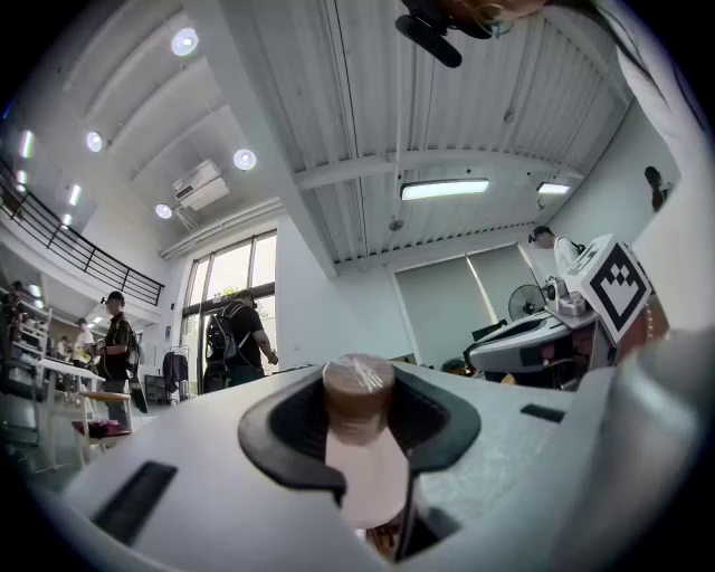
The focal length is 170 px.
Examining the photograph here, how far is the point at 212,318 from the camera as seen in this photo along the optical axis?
52.46 inches

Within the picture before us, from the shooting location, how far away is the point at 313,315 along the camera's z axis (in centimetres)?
308.8

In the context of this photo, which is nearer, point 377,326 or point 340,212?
point 340,212

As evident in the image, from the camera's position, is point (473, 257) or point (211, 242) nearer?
point (473, 257)

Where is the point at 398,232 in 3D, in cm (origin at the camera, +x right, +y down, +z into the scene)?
(75.2, -92.1, 291.8)

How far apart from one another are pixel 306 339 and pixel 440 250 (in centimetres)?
325.3

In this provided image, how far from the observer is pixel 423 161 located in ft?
4.885

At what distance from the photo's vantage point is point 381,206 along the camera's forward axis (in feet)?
7.399

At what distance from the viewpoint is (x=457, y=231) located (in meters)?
3.198

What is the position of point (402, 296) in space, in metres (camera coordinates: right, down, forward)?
(0.883, 0.243, 3.150)

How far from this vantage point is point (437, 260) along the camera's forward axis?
3350mm

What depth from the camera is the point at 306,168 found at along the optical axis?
60.62 inches

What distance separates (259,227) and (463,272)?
541.4 centimetres

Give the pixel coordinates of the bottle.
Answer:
(361, 447)

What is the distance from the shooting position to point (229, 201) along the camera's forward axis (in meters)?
4.272

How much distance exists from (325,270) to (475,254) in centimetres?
343.6

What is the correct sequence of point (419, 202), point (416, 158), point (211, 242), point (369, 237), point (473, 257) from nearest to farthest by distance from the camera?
point (416, 158) < point (419, 202) < point (369, 237) < point (473, 257) < point (211, 242)

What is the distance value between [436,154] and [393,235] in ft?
5.188
